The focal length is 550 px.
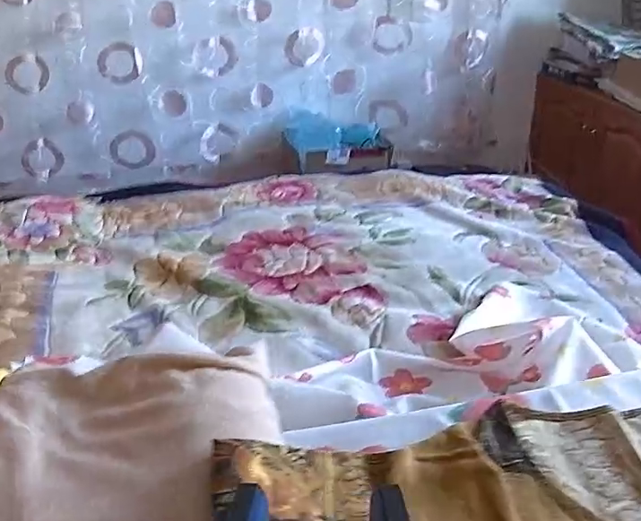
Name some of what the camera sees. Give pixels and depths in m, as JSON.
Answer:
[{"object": "beige cloth", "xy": [92, 482], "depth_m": 0.195}]

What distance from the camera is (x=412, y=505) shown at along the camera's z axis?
233mm

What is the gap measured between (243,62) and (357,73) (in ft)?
1.294

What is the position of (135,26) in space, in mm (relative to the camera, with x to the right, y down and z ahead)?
(-585, -786, 1637)

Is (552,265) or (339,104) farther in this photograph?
(339,104)

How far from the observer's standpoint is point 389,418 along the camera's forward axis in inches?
11.35

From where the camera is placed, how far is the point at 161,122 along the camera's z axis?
5.915ft

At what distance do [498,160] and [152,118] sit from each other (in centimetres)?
132.6

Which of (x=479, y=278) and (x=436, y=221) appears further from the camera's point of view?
(x=436, y=221)

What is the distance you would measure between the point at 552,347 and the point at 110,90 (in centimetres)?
160.0

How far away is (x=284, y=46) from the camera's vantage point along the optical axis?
1795 mm

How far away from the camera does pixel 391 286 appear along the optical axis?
0.912m

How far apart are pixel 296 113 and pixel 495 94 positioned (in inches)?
30.86

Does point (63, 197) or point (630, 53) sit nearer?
point (63, 197)

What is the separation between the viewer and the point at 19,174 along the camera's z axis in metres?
1.746

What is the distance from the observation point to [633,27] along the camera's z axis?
191.1 cm

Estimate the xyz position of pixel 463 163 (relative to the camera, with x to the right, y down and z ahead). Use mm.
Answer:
(552, -391, 2111)

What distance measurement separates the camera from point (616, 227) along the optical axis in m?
1.218
